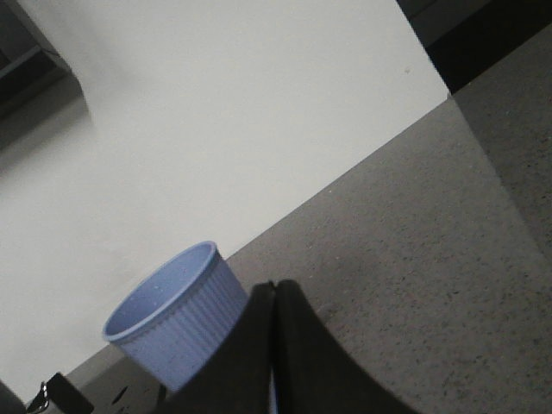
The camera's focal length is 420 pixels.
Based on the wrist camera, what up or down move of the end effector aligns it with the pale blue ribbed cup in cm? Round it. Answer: 8 down
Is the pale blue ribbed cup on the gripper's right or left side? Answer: left
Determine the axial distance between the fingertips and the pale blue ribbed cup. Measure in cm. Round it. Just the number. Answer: 10
